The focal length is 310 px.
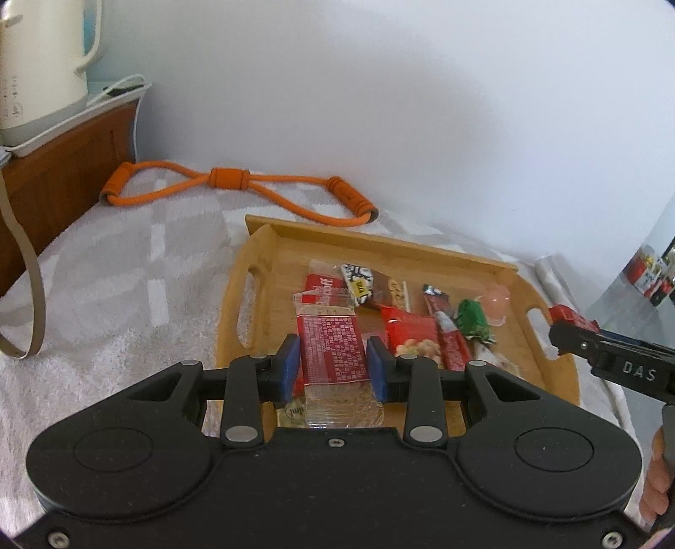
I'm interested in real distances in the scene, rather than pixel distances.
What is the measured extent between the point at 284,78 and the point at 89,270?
38.4 centimetres

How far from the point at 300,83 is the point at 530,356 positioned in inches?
19.41

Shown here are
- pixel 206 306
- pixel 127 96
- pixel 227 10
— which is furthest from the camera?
pixel 127 96

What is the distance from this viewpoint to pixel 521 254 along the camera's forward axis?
531mm

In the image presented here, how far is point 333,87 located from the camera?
0.421 meters

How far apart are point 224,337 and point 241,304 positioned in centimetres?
3.7

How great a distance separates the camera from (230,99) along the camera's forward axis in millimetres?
453

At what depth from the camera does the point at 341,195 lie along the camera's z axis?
0.482 meters

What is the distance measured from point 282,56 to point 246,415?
49.0cm

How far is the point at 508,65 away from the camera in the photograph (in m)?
0.341

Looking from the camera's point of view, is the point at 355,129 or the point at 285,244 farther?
the point at 355,129

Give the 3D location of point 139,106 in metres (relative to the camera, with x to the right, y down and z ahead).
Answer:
(-0.386, -0.315, 0.467)

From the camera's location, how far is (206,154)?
525 mm

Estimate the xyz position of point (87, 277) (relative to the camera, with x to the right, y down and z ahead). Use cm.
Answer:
(-26.9, 1.0, 26.2)

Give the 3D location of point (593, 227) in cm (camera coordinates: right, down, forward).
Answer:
(49.8, -7.8, 45.9)

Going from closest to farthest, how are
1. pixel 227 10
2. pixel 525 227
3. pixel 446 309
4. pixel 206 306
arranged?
pixel 206 306 → pixel 446 309 → pixel 227 10 → pixel 525 227

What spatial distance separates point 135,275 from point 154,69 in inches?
16.47

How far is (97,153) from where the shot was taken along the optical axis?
1.194 feet

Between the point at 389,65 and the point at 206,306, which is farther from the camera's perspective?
the point at 389,65

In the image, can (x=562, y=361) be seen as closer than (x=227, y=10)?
Yes

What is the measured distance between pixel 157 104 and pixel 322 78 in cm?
32.4

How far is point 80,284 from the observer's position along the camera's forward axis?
0.253 metres

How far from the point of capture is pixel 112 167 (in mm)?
412
